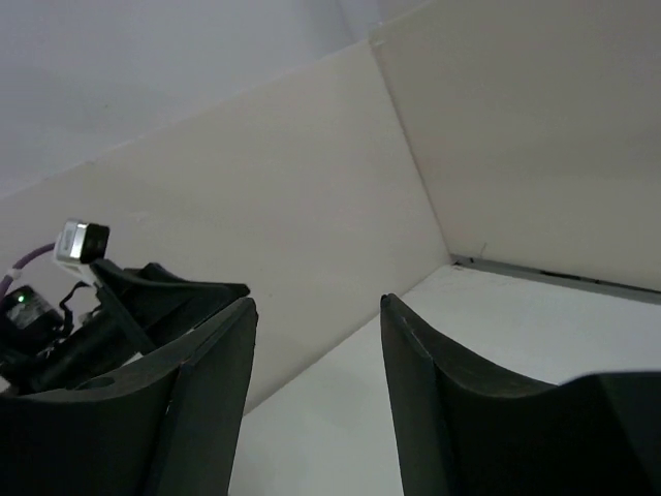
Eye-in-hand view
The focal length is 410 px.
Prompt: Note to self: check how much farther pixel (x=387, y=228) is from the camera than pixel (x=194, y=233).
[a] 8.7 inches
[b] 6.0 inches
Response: a

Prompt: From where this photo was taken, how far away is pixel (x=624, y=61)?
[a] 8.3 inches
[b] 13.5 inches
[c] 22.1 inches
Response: c

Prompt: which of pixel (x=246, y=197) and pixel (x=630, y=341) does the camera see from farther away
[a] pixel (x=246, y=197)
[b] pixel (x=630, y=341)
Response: a

